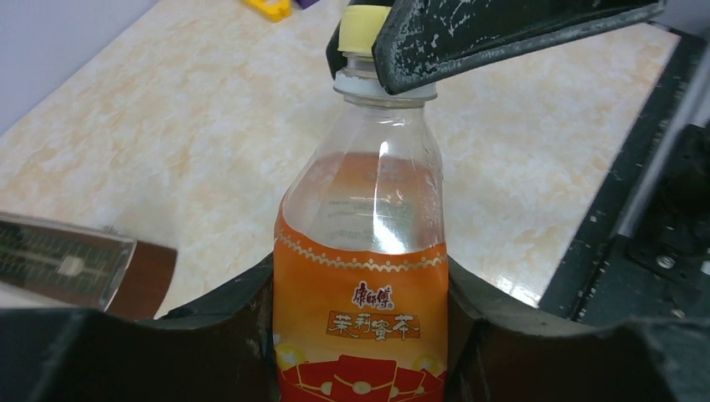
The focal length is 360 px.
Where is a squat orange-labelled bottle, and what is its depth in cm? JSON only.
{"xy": [361, 268], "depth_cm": 9.1}
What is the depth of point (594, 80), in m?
0.479
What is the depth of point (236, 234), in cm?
43.0
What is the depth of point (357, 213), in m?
0.095
